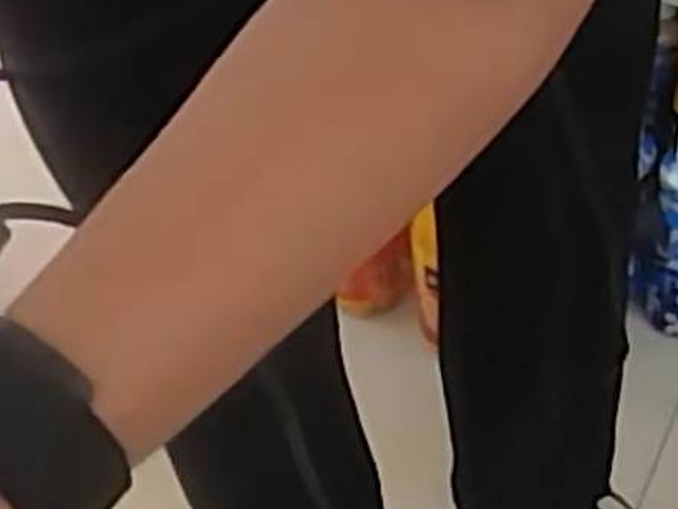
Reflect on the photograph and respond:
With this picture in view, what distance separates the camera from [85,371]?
29.2 cm

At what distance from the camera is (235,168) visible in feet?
1.033

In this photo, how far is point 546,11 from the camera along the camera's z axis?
1.007ft

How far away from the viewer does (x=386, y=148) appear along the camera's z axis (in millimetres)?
306

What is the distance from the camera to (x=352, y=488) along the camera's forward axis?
3.252 ft

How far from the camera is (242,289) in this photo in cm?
30.0

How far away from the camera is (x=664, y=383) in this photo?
133.1cm
